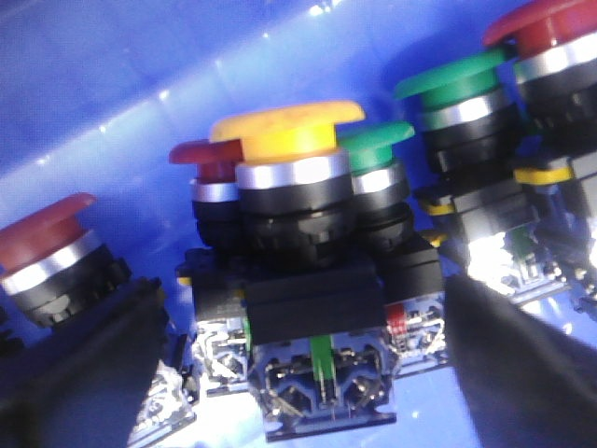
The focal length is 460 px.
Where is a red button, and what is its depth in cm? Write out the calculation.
Pixel: (52, 228)
Endpoints: (38, 211), (57, 249)
Size in pixels = √((57 − 38)² + (249 − 211)²) = 42 px
True size ≈ 1.2 cm
Depth = focal length × true size ÷ size in pixels = 460 × 1.2 ÷ 42 = 13.1 cm
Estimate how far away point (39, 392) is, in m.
0.065
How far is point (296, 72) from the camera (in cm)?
16.1
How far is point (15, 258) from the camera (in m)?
0.129
